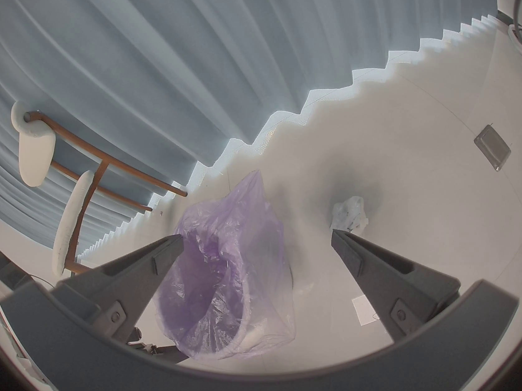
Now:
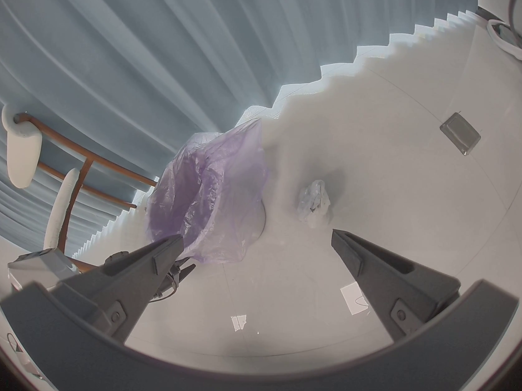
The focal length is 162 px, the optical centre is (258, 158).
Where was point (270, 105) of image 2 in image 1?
[297, 111]
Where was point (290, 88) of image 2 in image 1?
[319, 92]
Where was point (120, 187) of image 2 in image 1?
[136, 189]
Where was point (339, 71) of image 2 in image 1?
[371, 77]
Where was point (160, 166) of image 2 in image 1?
[179, 171]
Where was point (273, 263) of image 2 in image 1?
[299, 282]
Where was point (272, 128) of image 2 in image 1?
[300, 135]
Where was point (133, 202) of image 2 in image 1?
[149, 204]
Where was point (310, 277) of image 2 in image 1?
[339, 298]
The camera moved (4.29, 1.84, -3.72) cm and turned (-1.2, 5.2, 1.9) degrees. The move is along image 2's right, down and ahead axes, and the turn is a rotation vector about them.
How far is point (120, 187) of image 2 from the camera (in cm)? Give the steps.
Same point in image 1: (136, 189)
Lens distortion: too large to triangulate
Estimated depth ≈ 73.3 cm
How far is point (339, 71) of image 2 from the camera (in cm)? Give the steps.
Same point in image 1: (371, 77)
Lens distortion: too large to triangulate
Estimated depth ≈ 60.9 cm
